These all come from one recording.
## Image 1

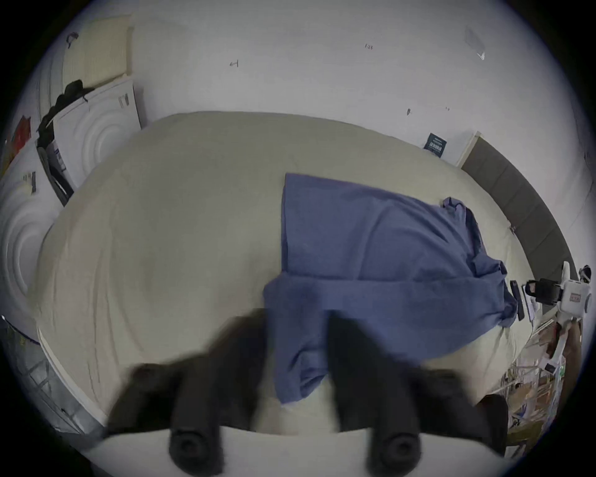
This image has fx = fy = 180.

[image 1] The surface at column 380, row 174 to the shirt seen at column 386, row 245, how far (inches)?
around 11.8 inches

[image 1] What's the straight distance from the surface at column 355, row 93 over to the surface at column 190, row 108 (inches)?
around 36.4 inches

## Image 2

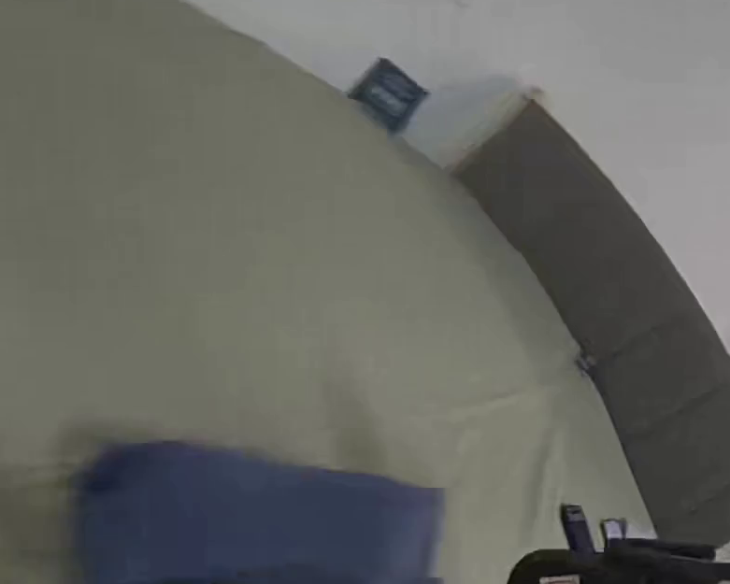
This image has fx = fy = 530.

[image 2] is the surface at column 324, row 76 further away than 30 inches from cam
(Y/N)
Y

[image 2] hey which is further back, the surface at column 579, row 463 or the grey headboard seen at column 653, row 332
the grey headboard seen at column 653, row 332

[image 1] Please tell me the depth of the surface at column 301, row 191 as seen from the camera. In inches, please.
around 12.8 inches

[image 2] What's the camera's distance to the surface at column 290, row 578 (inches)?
around 9.0 inches

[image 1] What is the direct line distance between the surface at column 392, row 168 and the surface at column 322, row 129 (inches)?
around 12.6 inches

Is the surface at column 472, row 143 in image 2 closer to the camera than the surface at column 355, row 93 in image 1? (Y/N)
N

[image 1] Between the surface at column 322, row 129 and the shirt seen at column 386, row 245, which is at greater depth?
the surface at column 322, row 129

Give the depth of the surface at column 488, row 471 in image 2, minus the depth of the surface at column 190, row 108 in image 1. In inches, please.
-8.5 inches

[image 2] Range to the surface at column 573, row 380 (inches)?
around 35.7 inches

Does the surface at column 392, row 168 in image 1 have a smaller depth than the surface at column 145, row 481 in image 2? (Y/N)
N

